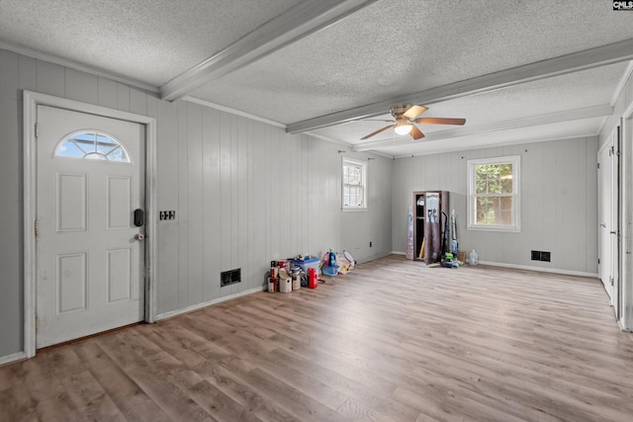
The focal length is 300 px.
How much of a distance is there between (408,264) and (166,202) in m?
4.90

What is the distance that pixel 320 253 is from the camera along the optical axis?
555 centimetres

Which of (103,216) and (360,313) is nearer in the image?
(103,216)

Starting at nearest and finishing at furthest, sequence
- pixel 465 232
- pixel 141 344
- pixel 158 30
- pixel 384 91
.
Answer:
pixel 158 30 < pixel 141 344 < pixel 384 91 < pixel 465 232

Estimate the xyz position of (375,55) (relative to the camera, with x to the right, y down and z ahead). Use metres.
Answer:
(0.51, -1.34, 2.62)

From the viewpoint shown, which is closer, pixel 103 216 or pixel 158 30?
pixel 158 30

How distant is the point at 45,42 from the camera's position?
2.39 meters

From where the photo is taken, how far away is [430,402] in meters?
1.89

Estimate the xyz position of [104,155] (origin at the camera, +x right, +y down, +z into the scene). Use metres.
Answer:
(-2.09, -0.55, 2.98)

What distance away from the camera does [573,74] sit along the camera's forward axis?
2.94 meters

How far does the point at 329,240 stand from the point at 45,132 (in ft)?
14.0

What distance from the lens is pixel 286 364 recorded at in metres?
2.37

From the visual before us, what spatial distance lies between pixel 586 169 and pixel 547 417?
17.1 feet

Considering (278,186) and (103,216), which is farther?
(278,186)

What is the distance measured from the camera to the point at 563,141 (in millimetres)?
5461

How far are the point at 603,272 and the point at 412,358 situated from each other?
4241 mm

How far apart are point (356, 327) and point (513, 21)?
2874 mm

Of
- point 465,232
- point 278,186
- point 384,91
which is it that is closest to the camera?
point 384,91

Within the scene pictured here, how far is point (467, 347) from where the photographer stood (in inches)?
104

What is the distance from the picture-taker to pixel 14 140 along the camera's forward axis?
96.7 inches

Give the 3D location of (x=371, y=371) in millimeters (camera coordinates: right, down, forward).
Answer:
(410, 1198, 2262)

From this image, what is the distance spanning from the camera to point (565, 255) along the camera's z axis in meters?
5.46

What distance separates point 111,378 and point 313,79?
3.09 meters
